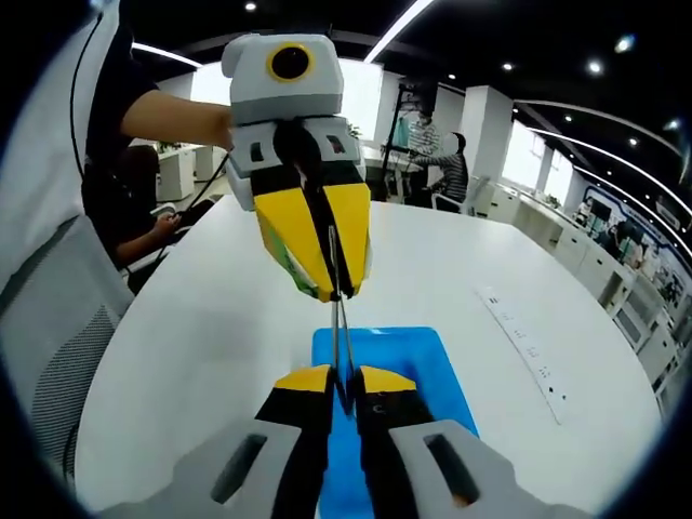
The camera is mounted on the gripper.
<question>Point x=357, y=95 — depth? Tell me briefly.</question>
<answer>Maybe 341.4cm.</answer>
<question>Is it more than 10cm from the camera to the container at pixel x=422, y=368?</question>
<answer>yep</answer>
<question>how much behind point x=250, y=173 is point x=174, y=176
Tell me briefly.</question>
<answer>219.6cm, approximately.</answer>
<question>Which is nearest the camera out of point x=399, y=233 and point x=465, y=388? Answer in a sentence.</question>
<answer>It's point x=465, y=388.</answer>
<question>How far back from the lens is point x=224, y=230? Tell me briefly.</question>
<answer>Roughly 43.1cm.</answer>
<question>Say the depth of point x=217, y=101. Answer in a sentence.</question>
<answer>Point x=217, y=101 sits about 304.5cm away.</answer>
